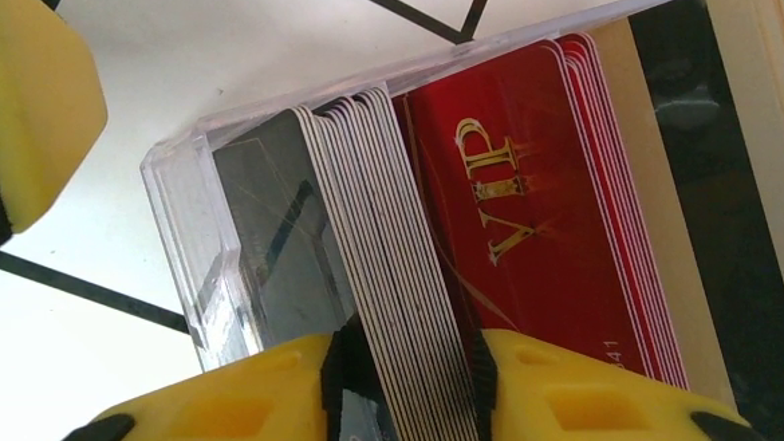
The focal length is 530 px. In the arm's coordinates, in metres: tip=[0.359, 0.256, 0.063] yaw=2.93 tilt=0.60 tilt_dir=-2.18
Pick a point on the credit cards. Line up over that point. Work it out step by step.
Credit cards: at (371, 227)
Where the gripper would land: (408, 360)
Error right in the image ≈ -0.007 m
Error up in the image ≈ 0.023 m
Image right, in the arm's axes = (cos(yaw), sin(yaw)) = (cos(2.93), sin(2.93)) = (-0.978, 0.210)
Image up, in the arm's axes = (-sin(yaw), cos(yaw)) = (-0.210, -0.978)
Move = error right × image right + error up × image up = -0.007 × (-0.978, 0.210) + 0.023 × (-0.210, -0.978) = (0.002, -0.024) m
Target = tip + move = (0.359, 0.256) + (0.002, -0.024) = (0.361, 0.232) m
Distance to move = √(0.002² + (-0.024)²) = 0.024 m
Lined up before the move (within 0.02 m)? 0.024 ≥ 0.02, so no
